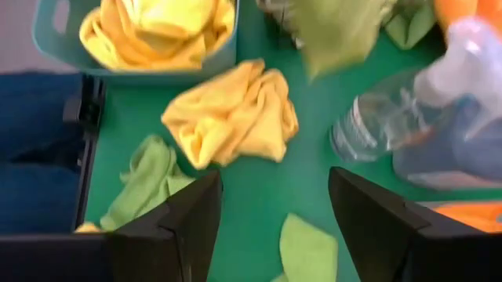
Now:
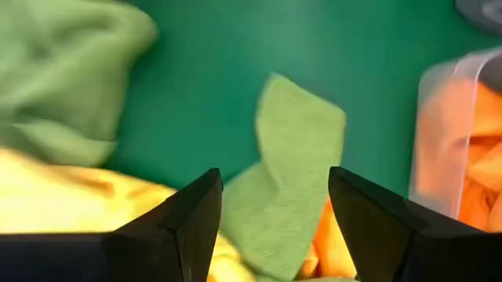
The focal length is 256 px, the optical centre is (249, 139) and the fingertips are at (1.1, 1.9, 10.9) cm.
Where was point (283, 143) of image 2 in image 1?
[297, 260]
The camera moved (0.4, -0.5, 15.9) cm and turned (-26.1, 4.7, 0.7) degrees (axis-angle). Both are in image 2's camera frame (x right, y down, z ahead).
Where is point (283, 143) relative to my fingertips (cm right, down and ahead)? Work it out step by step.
Same point in image 1: (297, 260)
Lens distortion: small, but the shift is too small to rely on once the turn is undone
Estimated depth ≈ 23.2 cm
Right of the camera = (x − centre x) × depth ÷ focal length = (283 − 249) × 23.2 ÷ 256 = 3.1 cm
Down from the camera = (y − centre y) × depth ÷ focal length = (143 − 139) × 23.2 ÷ 256 = 0.4 cm
From the fingertips = (right, down, depth) − fingertips = (3.1, 0.4, 23.2) − (1.1, 1.9, 10.9) = (2.0, -1.5, 12.3) cm
Between the fingers? no
